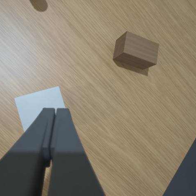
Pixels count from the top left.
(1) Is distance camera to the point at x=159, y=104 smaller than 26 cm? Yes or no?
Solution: no
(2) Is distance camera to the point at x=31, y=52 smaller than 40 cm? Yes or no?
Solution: yes
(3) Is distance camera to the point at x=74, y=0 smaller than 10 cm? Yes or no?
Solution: no
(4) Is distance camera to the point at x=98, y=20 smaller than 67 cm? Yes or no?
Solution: yes
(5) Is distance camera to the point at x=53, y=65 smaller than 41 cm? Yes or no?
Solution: yes
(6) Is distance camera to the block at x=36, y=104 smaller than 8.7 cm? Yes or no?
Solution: no
